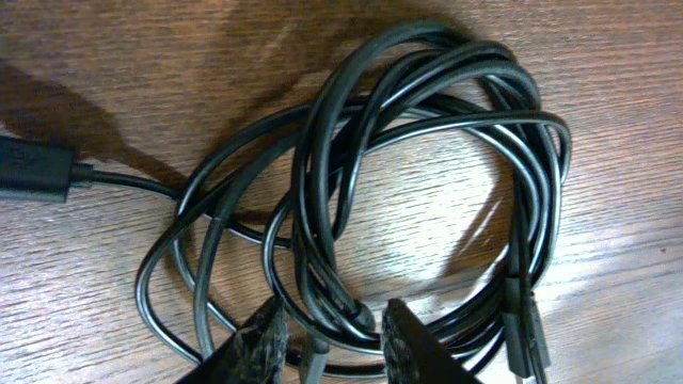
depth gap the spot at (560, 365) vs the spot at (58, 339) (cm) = 8.7
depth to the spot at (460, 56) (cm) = 8.5
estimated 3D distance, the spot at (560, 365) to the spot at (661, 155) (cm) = 12.4
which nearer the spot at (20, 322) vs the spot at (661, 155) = spot at (20, 322)
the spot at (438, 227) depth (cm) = 12.5
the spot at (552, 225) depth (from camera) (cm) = 12.3
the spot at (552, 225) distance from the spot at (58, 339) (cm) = 16.7
